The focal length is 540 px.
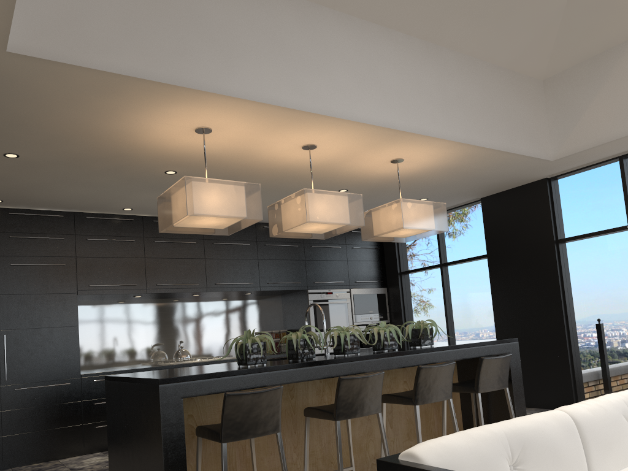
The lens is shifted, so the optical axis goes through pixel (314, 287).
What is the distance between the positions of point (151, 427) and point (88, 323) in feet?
12.3

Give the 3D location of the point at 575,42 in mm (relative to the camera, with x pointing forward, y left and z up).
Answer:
(4818, -2328, 2178)

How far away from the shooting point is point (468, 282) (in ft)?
22.7

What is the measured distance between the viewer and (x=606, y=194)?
547 centimetres

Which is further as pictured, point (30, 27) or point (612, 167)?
point (612, 167)

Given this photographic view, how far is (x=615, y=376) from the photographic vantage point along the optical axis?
543 cm

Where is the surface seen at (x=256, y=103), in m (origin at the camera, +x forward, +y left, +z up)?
(3.48, 0.37, 1.18)

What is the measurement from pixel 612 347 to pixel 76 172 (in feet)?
17.4

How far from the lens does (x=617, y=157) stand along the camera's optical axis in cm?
533

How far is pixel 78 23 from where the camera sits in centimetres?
287

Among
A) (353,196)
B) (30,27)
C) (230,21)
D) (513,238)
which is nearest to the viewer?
(30,27)

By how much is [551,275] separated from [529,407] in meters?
1.52

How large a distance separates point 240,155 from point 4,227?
8.64 feet

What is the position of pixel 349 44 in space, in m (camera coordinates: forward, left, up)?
(3.95, -0.26, 1.77)

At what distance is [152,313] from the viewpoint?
6.71 m

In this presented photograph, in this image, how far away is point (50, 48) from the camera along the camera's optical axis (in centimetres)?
277

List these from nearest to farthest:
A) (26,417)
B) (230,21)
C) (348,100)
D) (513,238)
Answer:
1. (230,21)
2. (348,100)
3. (26,417)
4. (513,238)

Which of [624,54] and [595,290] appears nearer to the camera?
[624,54]

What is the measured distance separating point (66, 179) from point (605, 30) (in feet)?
15.7

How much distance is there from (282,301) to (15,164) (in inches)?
165

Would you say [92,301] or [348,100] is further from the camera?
[92,301]

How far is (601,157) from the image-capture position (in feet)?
17.5

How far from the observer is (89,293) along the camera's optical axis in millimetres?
5671
